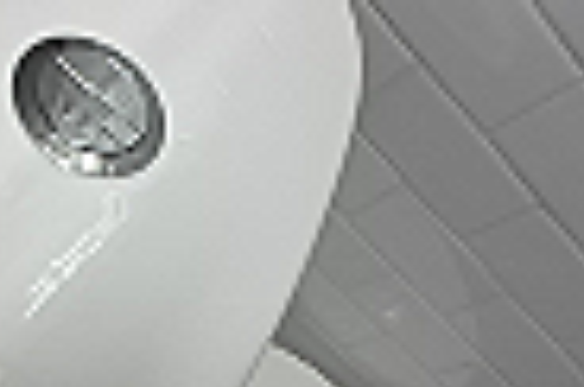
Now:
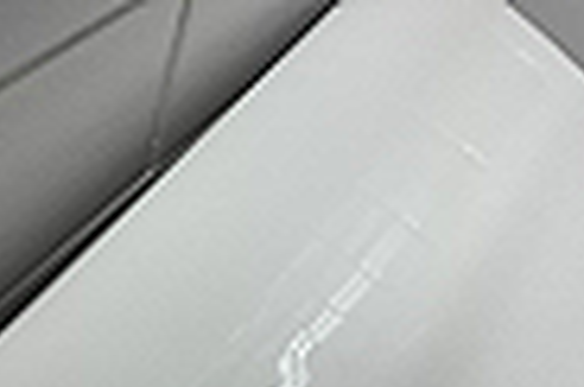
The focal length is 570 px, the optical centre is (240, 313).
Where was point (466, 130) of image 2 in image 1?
out of view
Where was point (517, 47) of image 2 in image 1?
out of view
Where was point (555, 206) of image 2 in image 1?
out of view
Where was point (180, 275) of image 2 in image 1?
out of view
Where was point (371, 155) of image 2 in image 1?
out of view
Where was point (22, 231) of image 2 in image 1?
out of view
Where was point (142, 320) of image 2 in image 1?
out of view
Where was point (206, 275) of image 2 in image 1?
out of view
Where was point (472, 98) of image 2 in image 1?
out of view
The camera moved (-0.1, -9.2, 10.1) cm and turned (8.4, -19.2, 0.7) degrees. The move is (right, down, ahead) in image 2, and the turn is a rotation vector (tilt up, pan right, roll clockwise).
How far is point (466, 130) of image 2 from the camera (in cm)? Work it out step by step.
In image 1: out of view, so can't triangulate
Estimated depth ≈ 19.5 cm
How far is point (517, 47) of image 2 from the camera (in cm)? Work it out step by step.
In image 1: out of view, so can't triangulate
Estimated depth ≈ 22.3 cm
